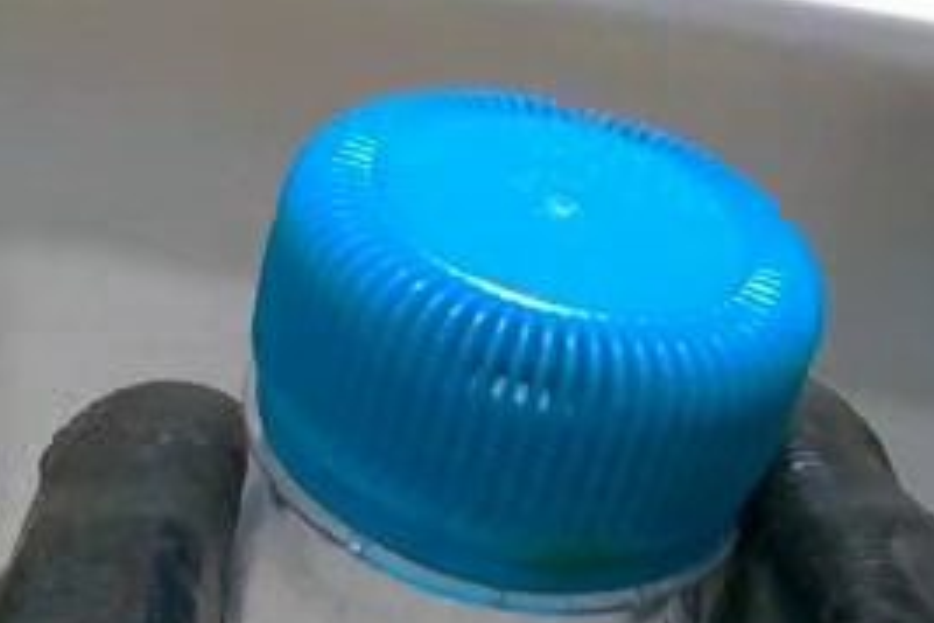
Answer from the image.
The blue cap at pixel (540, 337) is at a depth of 6.9cm.
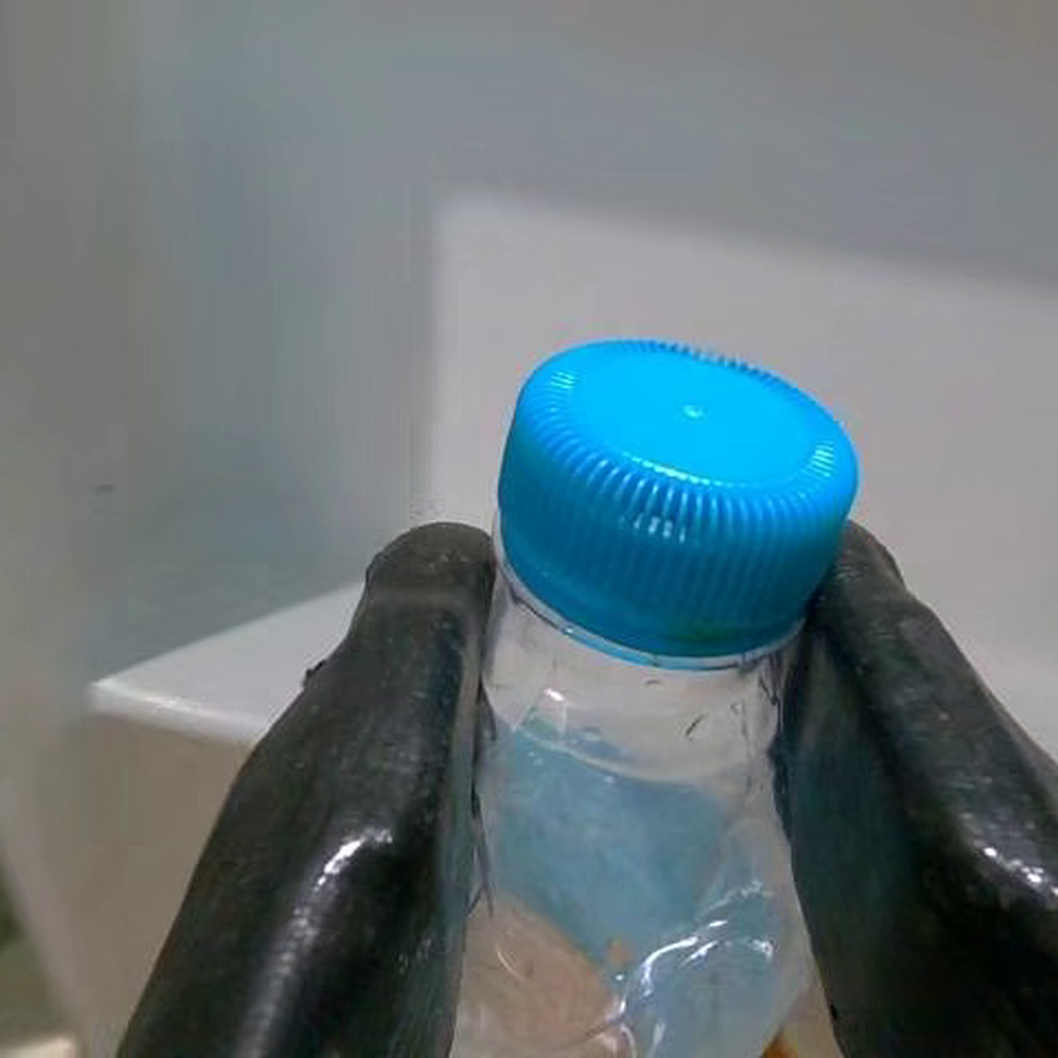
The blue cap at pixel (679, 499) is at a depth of 6.8cm.
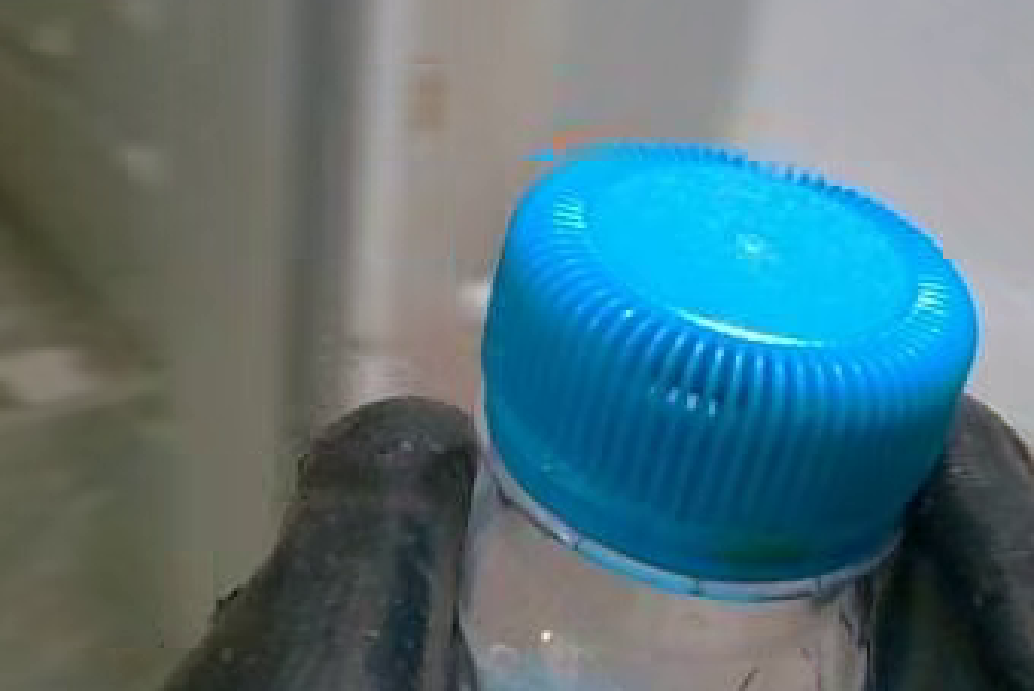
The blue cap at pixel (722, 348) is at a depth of 6.9cm.
